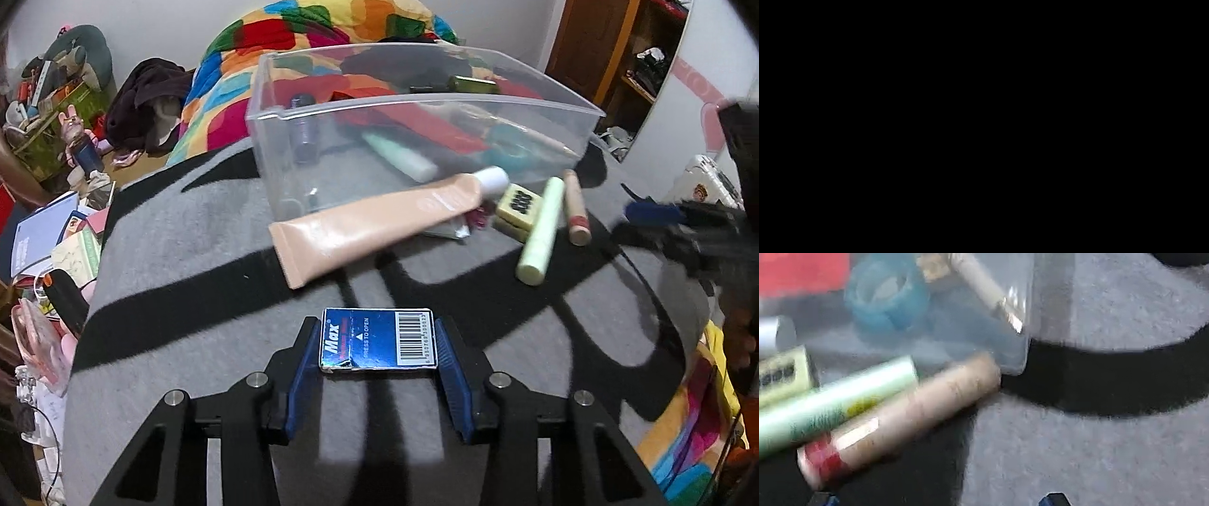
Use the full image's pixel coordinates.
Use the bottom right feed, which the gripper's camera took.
the tan tube at (904, 418) measured length: 8.6 cm
width of the tan tube at (904, 418): 1.7 cm
the green tube at (800, 418) ↔ the small box at (779, 376) distance: 2.7 cm
the grey blanket at (1109, 393) camera depth: 15.7 cm
